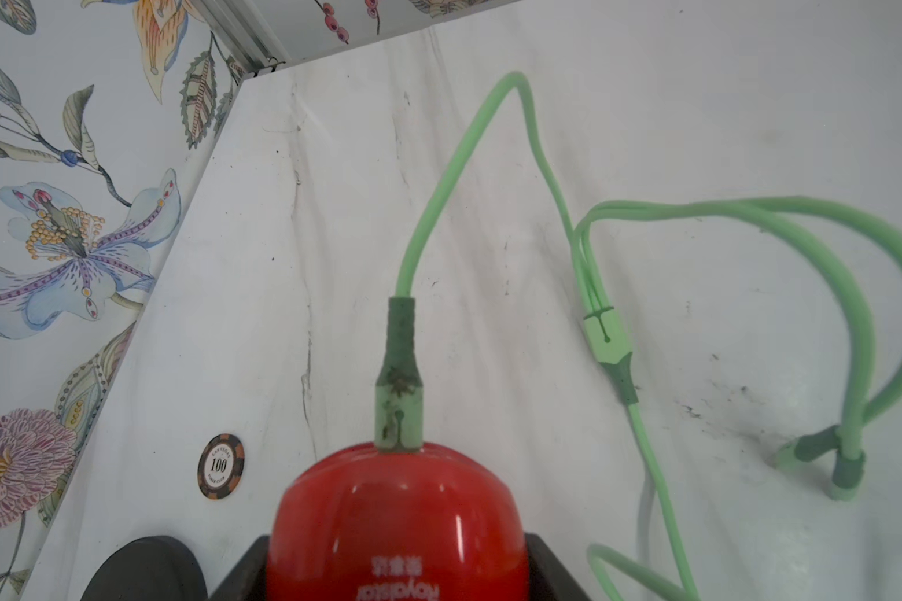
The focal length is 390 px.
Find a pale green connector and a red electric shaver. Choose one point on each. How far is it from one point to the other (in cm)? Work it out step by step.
Pale green connector: pixel (397, 396), depth ≈ 7.9 cm
Red electric shaver: pixel (394, 529), depth ≈ 6.7 cm
Gap across the image ≈ 2.0 cm
Depth gap = 7.9 − 6.7 = 1.2 cm
Distance = √(gap across the image² + depth gap²) = √(2.0² + 1.2²) = 2.3 cm
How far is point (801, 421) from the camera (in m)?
0.15
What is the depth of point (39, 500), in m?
0.34
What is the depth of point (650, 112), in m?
0.21
